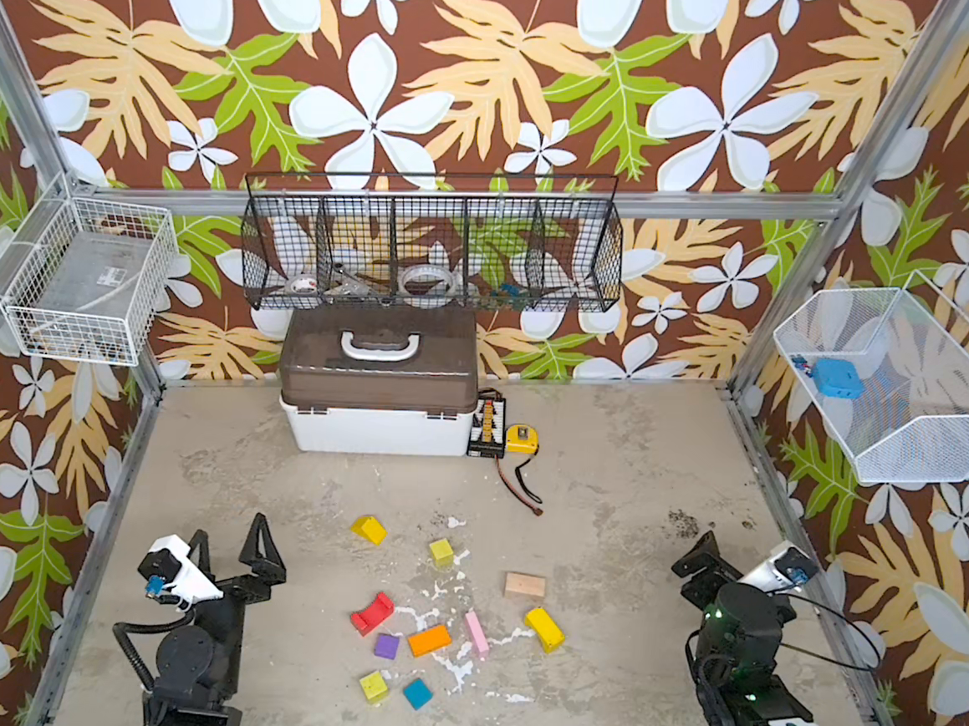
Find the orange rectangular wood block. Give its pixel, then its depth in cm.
(425, 642), 89.6 cm
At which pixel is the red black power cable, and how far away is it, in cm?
(531, 496), 105.6 cm
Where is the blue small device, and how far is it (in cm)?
(841, 378), 87.7 cm
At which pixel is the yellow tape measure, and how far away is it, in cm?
(524, 439), 111.0 cm
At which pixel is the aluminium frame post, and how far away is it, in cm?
(869, 178), 90.5 cm
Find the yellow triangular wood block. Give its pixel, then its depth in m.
(367, 525), 1.004 m
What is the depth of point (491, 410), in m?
1.166
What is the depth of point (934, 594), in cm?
79.4
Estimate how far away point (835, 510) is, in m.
0.990
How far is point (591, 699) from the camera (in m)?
0.853
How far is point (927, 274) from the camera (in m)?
0.802
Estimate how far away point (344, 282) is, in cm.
97.8
